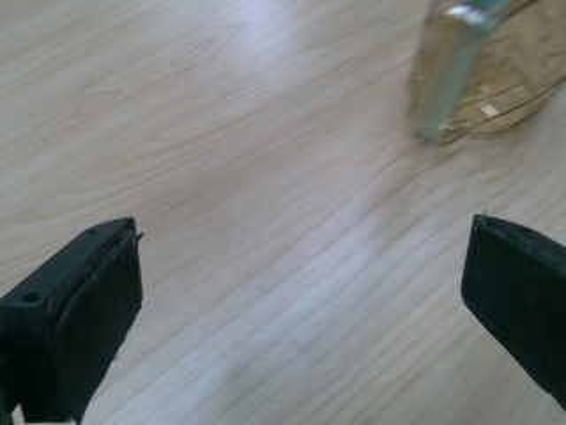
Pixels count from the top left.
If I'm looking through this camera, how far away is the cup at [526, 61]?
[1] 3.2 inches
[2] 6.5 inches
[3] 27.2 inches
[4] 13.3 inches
2
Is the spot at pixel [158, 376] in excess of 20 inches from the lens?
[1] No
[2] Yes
1
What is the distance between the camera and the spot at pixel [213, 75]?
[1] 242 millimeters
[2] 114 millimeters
1
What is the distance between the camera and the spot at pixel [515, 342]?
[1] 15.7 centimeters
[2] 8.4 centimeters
2
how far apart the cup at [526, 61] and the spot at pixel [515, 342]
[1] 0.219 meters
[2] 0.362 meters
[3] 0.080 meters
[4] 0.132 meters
4
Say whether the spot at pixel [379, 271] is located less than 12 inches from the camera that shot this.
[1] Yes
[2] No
1
